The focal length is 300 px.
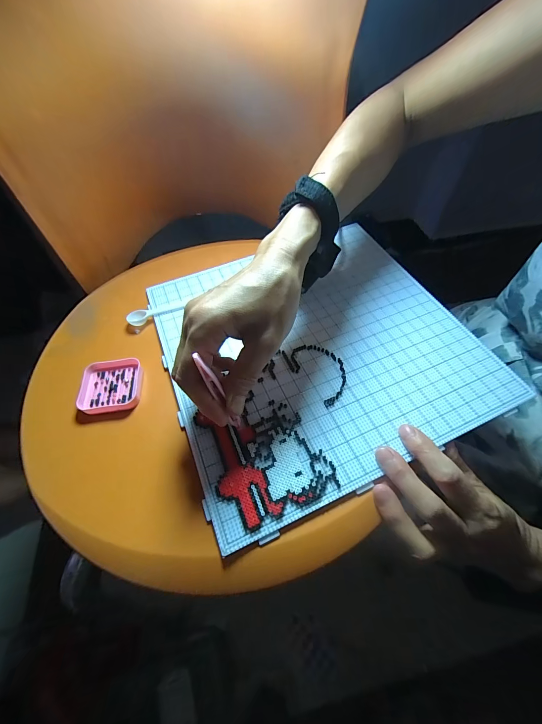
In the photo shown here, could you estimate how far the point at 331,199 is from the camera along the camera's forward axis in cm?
23.7

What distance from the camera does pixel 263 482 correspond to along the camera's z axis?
21.6 centimetres

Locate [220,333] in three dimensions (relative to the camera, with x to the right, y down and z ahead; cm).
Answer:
(-3.3, -1.8, 19.2)

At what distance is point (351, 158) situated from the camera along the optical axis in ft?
0.833

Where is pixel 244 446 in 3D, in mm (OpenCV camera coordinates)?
(-21, 66, 231)

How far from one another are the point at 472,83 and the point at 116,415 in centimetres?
39.1

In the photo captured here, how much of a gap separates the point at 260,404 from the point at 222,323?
3.58 inches

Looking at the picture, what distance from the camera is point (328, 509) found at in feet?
0.684

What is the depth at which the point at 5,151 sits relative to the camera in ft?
0.787

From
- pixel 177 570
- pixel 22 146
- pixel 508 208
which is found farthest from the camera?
pixel 508 208

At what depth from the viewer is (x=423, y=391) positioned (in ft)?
0.833

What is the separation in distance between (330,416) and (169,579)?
0.158 m

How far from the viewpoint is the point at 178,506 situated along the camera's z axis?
8.36 inches

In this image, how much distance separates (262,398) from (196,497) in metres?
0.092

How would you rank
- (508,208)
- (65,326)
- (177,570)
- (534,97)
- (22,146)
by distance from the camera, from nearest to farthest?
(177,570)
(534,97)
(22,146)
(65,326)
(508,208)

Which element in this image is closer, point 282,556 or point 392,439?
point 282,556

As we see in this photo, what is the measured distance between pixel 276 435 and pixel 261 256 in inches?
5.44

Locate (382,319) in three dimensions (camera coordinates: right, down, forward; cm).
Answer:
(11.4, -4.4, 30.1)

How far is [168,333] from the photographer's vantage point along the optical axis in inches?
11.92

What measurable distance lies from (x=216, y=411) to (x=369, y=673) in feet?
1.845

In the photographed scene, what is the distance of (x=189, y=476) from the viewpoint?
0.744 feet

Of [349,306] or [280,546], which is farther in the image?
[349,306]

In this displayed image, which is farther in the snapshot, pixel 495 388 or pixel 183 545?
pixel 495 388
